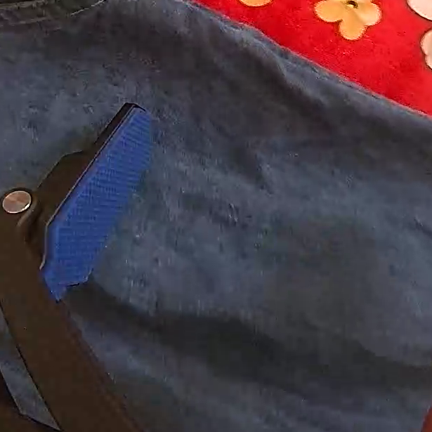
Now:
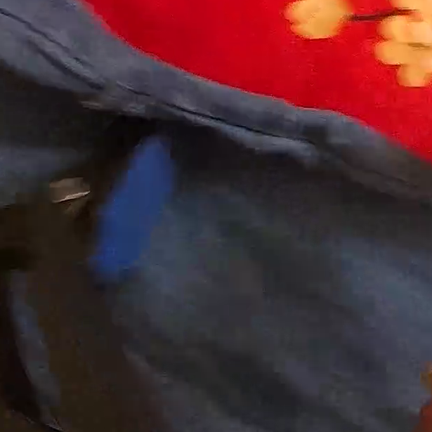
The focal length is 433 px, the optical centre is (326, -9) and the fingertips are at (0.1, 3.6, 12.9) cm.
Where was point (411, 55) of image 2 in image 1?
[346, 12]
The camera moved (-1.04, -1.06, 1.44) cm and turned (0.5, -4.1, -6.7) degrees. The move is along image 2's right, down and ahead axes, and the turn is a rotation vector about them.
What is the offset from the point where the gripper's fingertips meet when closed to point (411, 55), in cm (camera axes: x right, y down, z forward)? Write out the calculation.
In image 1: (346, 12)
Lens distortion: small
With the camera's turn undone = (346, 12) rotated by (-0.5, 4.1, 6.7) degrees = (374, 20)
Parallax in x = 374 - 411 = -37 px
Pixels from centre = 374 - 326 = 48 px
Depth = (focal length * move right - pixels from centre * move ahead) / parallax = (433 * (-1.04) - 48 * 1.44) / (-37) = (-450.32 - 69.12) / (-37) = -519.44 / (-37) = 14.0 cm
Right of the camera = (x - centre x) * depth / focal length = (411 - 326) * 14.0 / 433 = 2.7 cm
Down from the camera = (y - centre y) * depth / focal length = (55 - (-9)) * 14.0 / 433 = 2.1 cm
From the fingertips = (right, down, depth) - fingertips = (2.7, 2.1, 14.0) - (0.1, 3.6, 12.9) = (2.6, -1.5, 1.1) cm
If I closed now, would that point be between the fingertips? maybe
